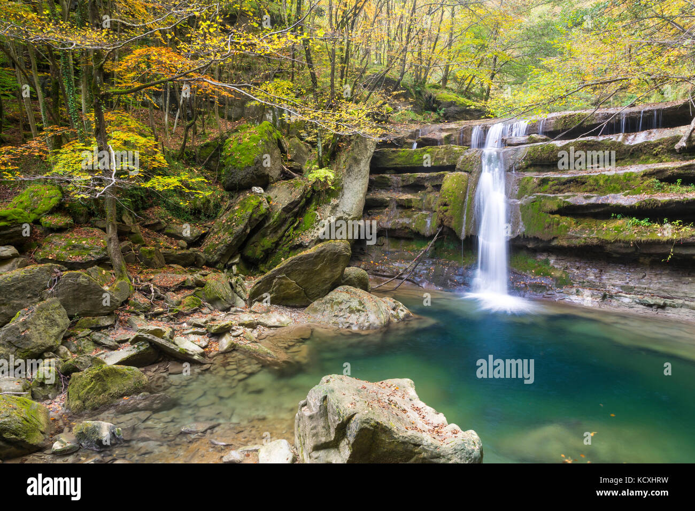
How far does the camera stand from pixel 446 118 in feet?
69.6

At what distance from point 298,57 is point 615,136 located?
14.0 meters

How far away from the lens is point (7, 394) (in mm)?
4242

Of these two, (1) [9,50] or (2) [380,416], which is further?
(1) [9,50]

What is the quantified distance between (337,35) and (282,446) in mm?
11832

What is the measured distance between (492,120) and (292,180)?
10889 mm

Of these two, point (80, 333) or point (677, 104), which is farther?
point (677, 104)

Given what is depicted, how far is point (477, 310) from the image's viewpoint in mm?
11055

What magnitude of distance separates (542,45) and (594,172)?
549 inches

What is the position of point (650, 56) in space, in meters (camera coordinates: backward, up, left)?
(-7.97, 4.85, -7.38)

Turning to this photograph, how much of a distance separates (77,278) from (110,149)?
3061 millimetres

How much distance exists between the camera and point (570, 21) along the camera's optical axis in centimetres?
1073

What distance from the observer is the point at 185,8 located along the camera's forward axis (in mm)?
6914

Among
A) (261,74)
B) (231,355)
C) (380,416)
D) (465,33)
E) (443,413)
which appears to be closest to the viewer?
(380,416)

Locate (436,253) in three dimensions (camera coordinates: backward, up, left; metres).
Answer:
(-14.34, 0.08, -3.90)

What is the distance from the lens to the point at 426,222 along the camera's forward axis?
14328 millimetres

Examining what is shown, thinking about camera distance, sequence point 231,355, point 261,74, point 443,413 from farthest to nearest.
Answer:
point 261,74, point 231,355, point 443,413

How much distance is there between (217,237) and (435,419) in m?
9.63

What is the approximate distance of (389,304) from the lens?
33.9ft

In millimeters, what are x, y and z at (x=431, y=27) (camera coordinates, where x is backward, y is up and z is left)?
(-18297, 12739, -4674)

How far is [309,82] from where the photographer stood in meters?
16.8

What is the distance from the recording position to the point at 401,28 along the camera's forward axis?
17609 millimetres

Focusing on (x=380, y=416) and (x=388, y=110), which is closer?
(x=380, y=416)
